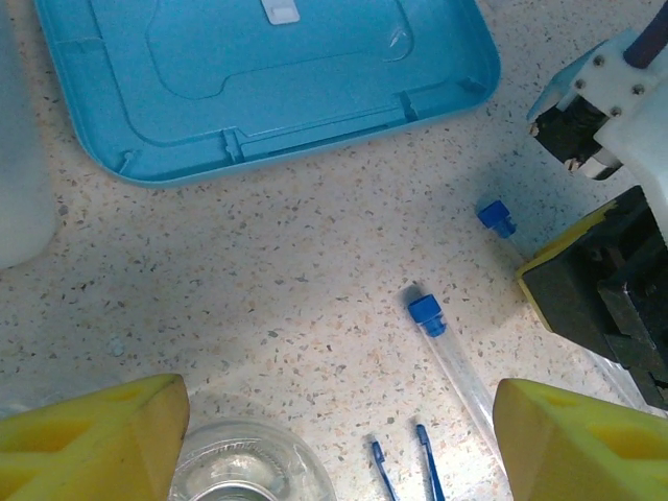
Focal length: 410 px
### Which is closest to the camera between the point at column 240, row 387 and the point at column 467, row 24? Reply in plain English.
It looks like the point at column 240, row 387 is nearer.

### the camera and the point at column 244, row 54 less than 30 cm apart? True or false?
true

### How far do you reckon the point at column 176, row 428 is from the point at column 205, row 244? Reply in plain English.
Somewhere around 12.9 cm.

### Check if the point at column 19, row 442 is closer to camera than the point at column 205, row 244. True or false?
true

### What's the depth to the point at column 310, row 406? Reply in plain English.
The camera is 19.9 cm from the point at column 310, row 406.

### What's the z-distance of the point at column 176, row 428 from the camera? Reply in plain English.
That's 8.8 cm.

